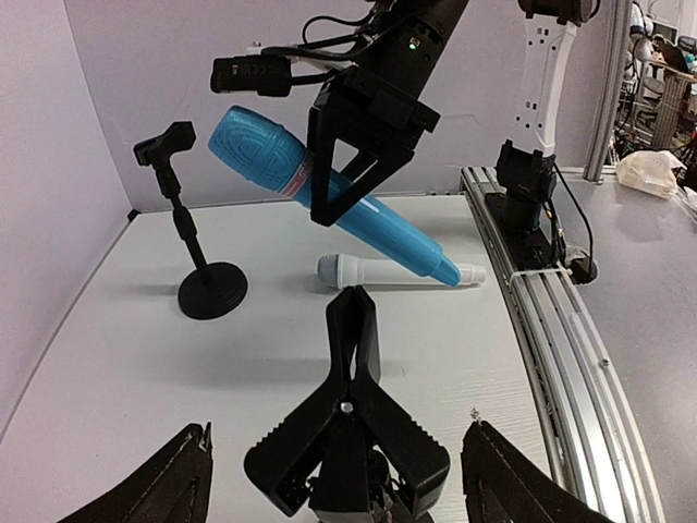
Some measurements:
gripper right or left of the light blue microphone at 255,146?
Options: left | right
right
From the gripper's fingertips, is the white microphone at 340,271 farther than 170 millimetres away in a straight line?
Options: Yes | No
Yes
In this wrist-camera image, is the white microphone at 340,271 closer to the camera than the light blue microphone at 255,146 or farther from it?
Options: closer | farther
farther
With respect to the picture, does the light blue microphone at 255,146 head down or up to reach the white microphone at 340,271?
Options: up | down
down
